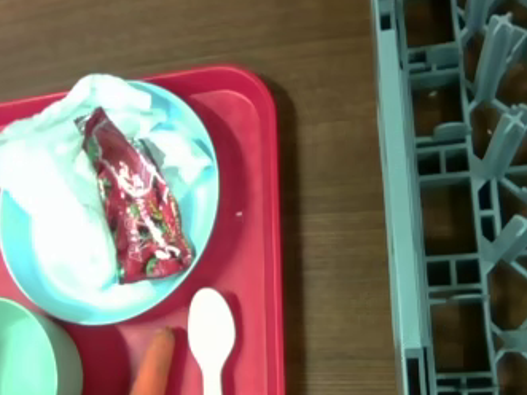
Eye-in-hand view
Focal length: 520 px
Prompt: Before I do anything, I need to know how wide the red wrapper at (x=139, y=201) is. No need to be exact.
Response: Roughly 5 cm

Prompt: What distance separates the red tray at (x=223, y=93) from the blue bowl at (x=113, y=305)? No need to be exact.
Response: Roughly 18 cm

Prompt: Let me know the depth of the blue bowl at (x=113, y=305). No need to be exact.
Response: Roughly 38 cm

